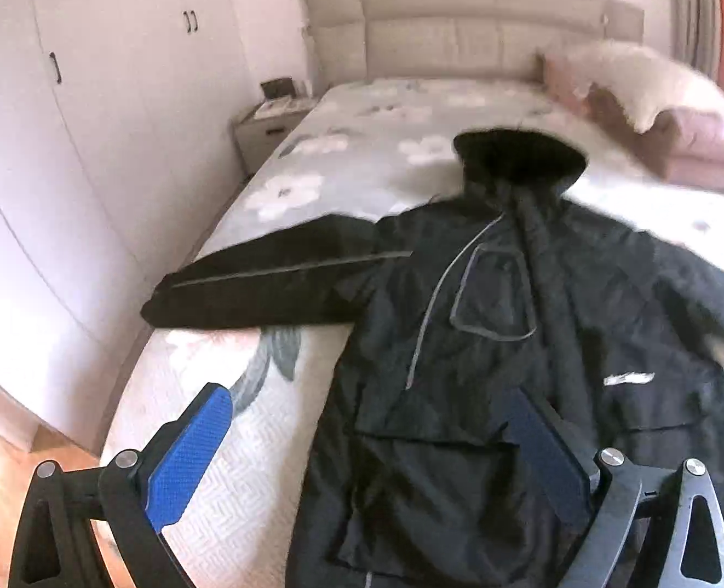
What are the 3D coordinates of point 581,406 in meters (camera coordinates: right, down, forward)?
(0.244, 0.128, 0.304)

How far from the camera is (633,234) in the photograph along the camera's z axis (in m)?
0.469

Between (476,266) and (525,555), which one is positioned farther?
(476,266)

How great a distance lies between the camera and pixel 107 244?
0.972 m

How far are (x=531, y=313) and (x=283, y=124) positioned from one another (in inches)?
64.19

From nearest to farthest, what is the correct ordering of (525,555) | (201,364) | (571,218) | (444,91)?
1. (525,555)
2. (201,364)
3. (571,218)
4. (444,91)

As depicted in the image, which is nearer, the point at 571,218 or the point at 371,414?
the point at 371,414

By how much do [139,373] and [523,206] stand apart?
70.0 centimetres

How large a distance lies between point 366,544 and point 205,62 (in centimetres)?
197.7

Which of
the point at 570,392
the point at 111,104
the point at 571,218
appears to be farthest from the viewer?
the point at 111,104

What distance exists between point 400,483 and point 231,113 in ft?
6.543

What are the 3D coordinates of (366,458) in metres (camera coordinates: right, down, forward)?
(0.003, 0.163, 0.306)

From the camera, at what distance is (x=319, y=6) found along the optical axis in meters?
1.264

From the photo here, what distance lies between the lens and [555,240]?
1.615ft

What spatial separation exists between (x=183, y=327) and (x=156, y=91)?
1.250m

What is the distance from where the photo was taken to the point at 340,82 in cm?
152.6

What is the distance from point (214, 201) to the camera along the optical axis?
162.5 cm

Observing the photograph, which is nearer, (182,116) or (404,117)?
(404,117)

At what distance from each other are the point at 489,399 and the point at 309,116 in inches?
46.76

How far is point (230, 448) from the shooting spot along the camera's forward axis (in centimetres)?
34.7

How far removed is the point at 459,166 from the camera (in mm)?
732

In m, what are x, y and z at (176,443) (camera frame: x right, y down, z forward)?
(-0.052, 0.041, 0.076)

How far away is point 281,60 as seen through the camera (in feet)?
5.410
